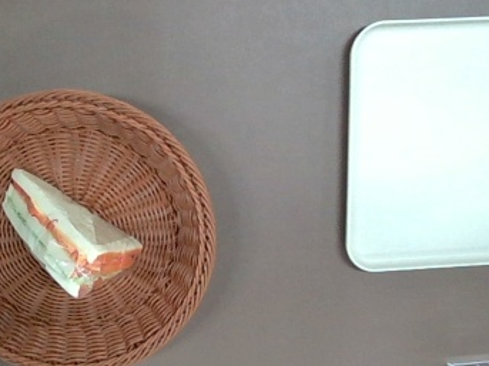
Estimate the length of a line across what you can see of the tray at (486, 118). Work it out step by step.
Physical size ~ 26.7 cm
Edges: (484, 17), (484, 264)
Apparent size = 264 - 17 = 247 px
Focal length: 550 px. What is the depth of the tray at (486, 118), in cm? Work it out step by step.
Depth = focal length * physical size / apparent size = 550 * 26.7 / 247 = 59.5 cm
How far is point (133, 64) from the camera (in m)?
0.56
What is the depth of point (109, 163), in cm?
56.9
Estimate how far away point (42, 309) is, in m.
0.61
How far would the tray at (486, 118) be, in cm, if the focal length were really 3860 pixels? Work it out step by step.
Depth = focal length * physical size / apparent size = 3860 * 26.7 / 247 = 417.3 cm
